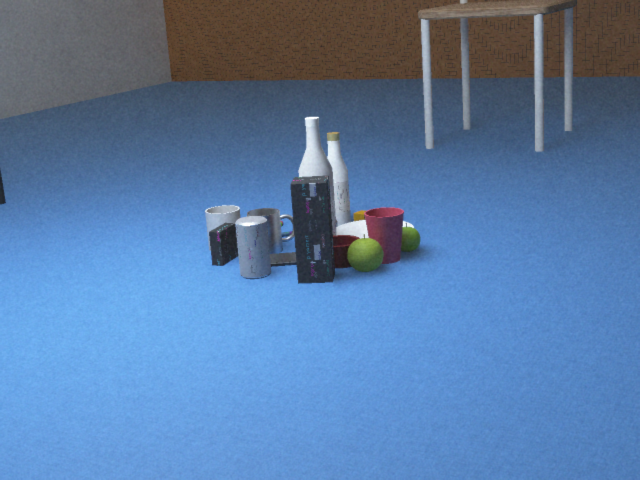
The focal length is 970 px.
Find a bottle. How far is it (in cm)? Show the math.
Pixel: (339, 179)
Endpoints: (332, 132), (346, 222)
Size in the image = sqrt((346 - 332)^2 + (222 - 132)^2) = 91 px
True size ≈ 22.3 cm
Depth = focal length * true size / size in the image = 970 * 22.3 / 91 = 237.7 cm
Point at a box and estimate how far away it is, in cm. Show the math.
Pixel: (223, 244)
Endpoints: (221, 225), (225, 263)
Size in the image = sqrt((225 - 221)^2 + (263 - 225)^2) = 38 px
True size ≈ 8.4 cm
Depth = focal length * true size / size in the image = 970 * 8.4 / 38 = 214.4 cm
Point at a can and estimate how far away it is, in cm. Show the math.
Pixel: (253, 247)
Endpoints: (250, 216), (256, 278)
Size in the image = sqrt((256 - 250)^2 + (278 - 216)^2) = 62 px
True size ≈ 13.1 cm
Depth = focal length * true size / size in the image = 970 * 13.1 / 62 = 205.0 cm
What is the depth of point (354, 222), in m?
2.34
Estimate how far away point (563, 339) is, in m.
1.61
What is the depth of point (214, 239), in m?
2.13
